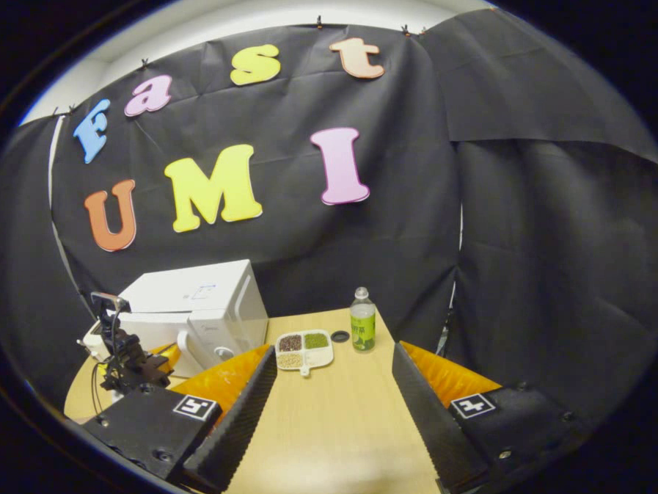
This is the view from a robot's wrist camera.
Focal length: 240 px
[INFO] pixel (370, 127)-pixel (510, 222) closer to camera: pixel (510, 222)
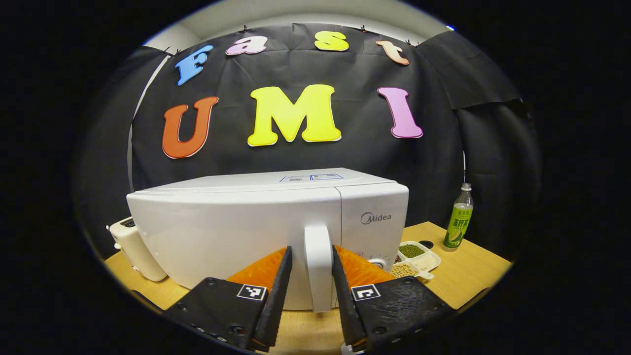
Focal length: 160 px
[INFO] pixel (322, 141)-pixel (279, 269) closer to camera: pixel (279, 269)
